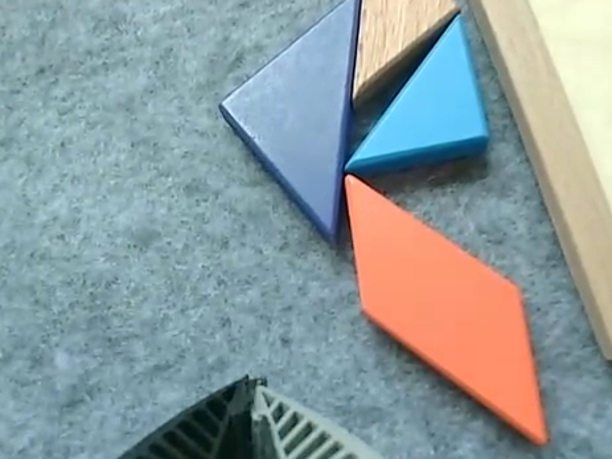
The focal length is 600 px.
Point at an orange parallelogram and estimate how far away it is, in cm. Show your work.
Location: (436, 299)
Edge pixels: (414, 352), (481, 261)
Size in the image = √((481 - 414)² + (352 - 261)²) = 113 px
True size ≈ 2.5 cm
Distance from the camera = focal length × true size / size in the image = 600 × 2.5 / 113 = 13.3 cm
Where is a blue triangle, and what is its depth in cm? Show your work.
Location: (290, 111)
Edge pixels: (221, 104), (349, 118)
Size in the image = √((349 - 221)² + (118 - 104)²) = 129 px
True size ≈ 3.3 cm
Distance from the camera = focal length × true size / size in the image = 600 × 3.3 / 129 = 15.3 cm
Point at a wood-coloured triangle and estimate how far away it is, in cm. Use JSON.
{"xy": [405, 15], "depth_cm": 14.9}
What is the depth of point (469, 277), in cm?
13.4
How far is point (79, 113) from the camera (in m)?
0.175
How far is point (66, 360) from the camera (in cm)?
16.3
